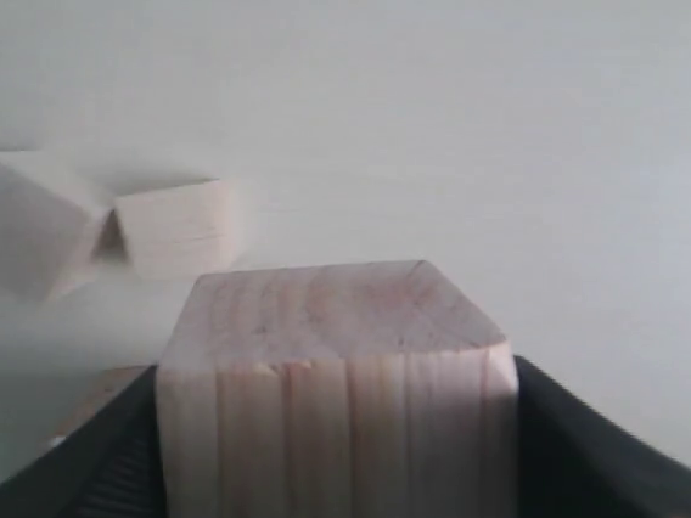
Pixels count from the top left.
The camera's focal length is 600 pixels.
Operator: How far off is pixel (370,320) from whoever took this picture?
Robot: 4.4 in
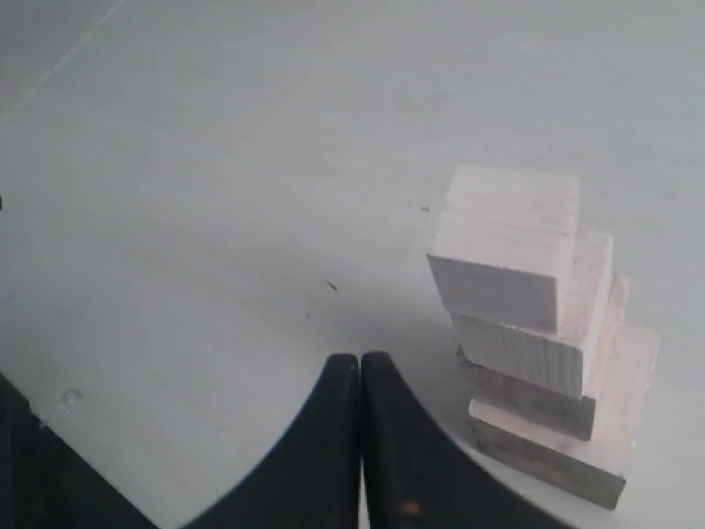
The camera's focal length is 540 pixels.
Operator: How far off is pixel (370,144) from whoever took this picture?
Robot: 21.5 in
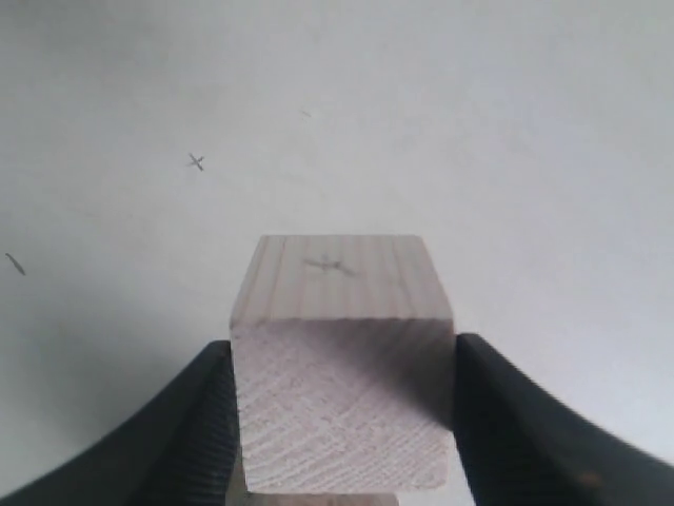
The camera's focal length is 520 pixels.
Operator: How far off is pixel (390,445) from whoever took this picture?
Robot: 3.3 in
